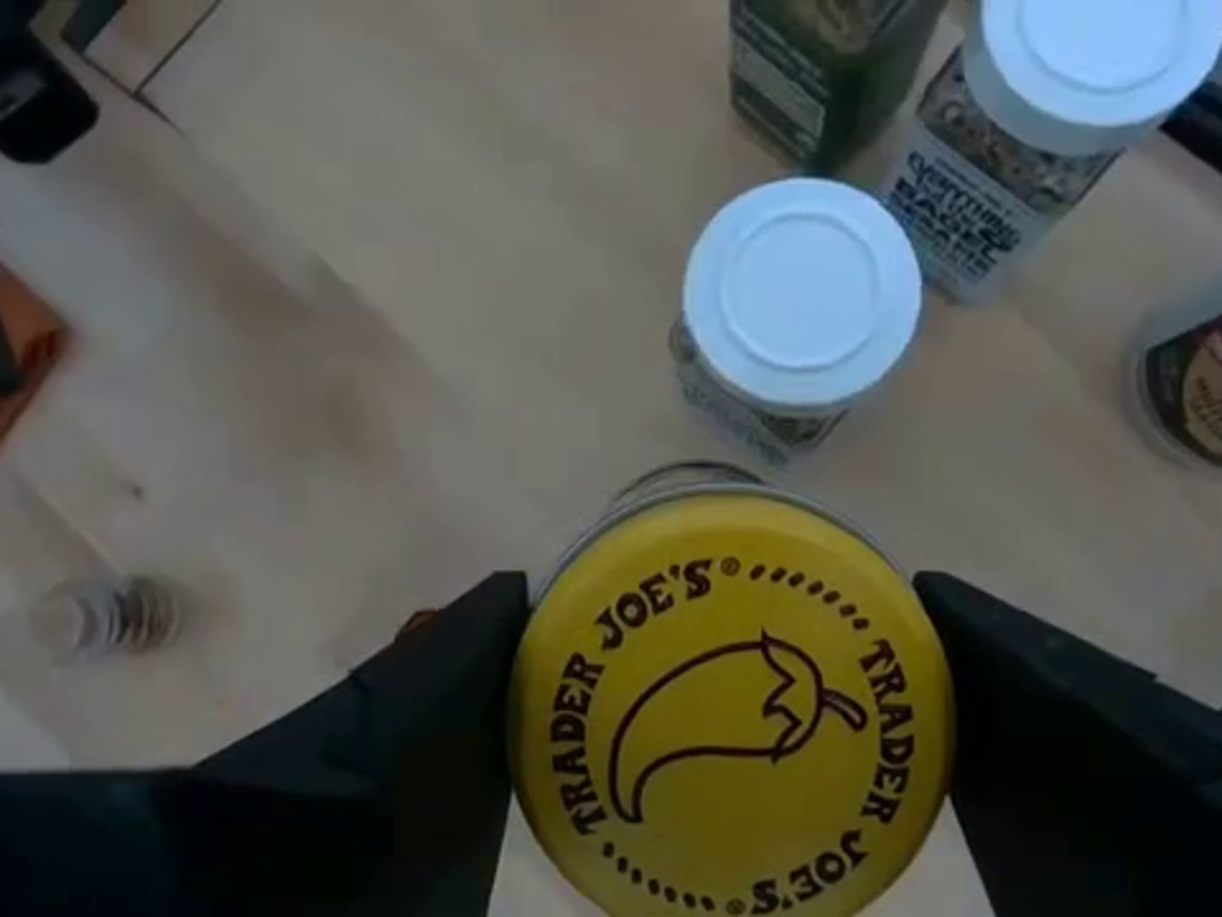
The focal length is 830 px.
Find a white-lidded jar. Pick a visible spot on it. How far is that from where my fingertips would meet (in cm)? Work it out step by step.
Where the fingertips would meet: pixel (727, 603), depth ≈ 10.9 cm
White-lidded jar: pixel (800, 291), depth ≈ 15.4 cm
Forward = object depth - fingertip depth = 15.4 - 10.9 = 4.5 cm
Right of the fingertips ≈ 1.8 cm
Down from the fingertips ≈ -5.1 cm
Total distance = √(forward² + right² + down²) = √(4.5² + 1.8² + (-5.1)²) = 7.0 cm
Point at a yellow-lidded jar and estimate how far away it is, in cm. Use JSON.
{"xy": [731, 694], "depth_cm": 8.1}
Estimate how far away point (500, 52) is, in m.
0.279
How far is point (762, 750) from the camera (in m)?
0.081
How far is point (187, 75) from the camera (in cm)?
28.9
